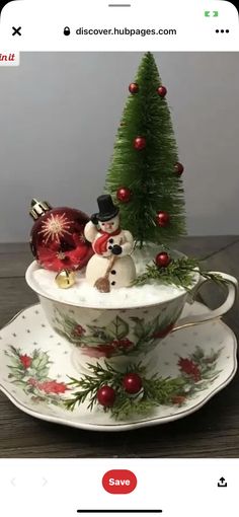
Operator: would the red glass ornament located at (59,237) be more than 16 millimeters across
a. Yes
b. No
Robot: a
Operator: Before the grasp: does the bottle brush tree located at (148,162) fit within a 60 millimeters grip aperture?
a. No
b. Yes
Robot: b
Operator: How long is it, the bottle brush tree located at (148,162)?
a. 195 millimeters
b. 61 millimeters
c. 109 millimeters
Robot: c
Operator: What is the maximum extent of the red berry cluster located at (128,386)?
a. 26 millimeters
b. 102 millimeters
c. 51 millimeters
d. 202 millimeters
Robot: a
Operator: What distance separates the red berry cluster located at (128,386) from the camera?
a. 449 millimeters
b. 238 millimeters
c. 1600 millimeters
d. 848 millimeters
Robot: a
